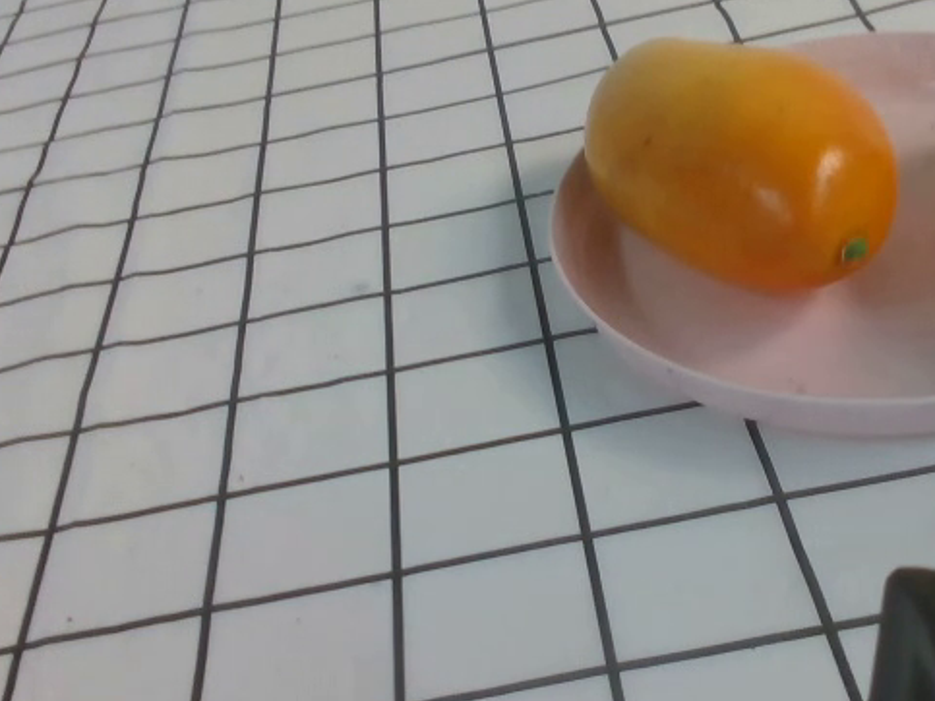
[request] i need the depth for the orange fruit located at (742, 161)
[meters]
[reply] The depth is 0.297 m.
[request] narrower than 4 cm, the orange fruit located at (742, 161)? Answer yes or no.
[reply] no
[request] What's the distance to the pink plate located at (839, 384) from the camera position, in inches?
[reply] 11.8 in.
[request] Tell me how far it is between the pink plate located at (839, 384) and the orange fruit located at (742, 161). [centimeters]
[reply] I'd say 6.2 cm.
